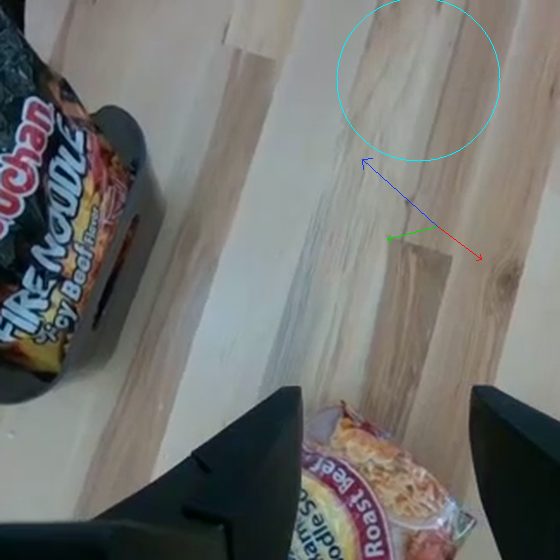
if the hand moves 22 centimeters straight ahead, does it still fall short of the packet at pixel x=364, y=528 no
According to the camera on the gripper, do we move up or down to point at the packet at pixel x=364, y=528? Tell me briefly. It has to go down to point at the packet at pixel x=364, y=528.
